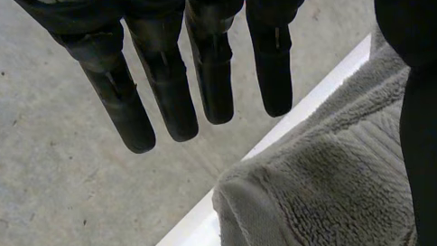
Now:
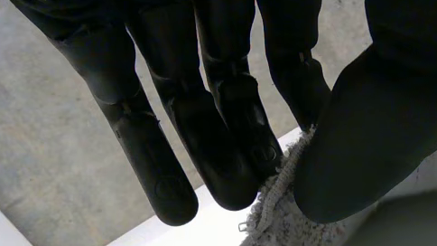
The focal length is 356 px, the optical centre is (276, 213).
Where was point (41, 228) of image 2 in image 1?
out of view
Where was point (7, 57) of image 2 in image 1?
out of view
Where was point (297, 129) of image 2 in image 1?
[193, 209]
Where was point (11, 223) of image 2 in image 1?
out of view
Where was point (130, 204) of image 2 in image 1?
out of view
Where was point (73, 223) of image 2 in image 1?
out of view
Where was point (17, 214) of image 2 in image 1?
out of view
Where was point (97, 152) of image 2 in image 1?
out of view
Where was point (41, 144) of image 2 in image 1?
out of view
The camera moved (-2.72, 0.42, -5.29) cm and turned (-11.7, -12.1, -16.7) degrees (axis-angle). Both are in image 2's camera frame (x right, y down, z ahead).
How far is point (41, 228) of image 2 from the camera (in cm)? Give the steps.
Match in image 1: out of view, so can't triangulate
Depth ~ 59.0 cm
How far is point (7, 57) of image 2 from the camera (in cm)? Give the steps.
Match in image 1: out of view, so can't triangulate
Depth ~ 51.7 cm
